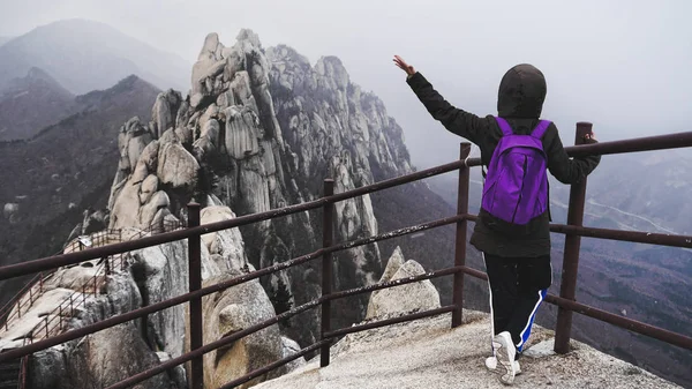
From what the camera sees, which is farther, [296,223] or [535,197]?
[296,223]

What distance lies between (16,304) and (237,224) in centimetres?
1344

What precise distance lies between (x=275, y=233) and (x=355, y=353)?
151ft

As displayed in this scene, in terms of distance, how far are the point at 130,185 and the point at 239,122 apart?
1451cm

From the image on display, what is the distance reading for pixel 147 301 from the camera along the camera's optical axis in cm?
1656

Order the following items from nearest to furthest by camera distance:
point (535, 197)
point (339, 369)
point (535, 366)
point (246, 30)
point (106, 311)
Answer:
1. point (535, 197)
2. point (535, 366)
3. point (339, 369)
4. point (106, 311)
5. point (246, 30)

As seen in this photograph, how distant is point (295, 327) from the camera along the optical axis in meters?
47.3

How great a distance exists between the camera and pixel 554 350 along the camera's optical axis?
3611 millimetres

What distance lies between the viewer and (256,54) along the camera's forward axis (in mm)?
60562

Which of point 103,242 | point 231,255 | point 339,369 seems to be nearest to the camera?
point 339,369

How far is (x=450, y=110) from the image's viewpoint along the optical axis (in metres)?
3.14

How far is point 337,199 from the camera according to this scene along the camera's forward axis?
3975 mm

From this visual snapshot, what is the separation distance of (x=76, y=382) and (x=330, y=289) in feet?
32.4

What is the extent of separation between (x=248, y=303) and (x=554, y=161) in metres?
8.33

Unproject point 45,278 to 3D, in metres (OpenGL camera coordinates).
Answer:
(-9.99, -2.80, -14.43)

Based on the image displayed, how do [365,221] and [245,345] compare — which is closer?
[245,345]

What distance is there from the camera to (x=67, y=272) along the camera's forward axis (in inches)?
573

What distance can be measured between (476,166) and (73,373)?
1138 cm

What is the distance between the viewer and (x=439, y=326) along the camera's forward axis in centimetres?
476

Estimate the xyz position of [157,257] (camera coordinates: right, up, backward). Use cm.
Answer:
(-760, -256, -1748)

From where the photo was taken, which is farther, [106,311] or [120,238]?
[120,238]

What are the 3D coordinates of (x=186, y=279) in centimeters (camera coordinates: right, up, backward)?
(-752, -402, -2042)

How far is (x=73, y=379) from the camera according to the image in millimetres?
10656
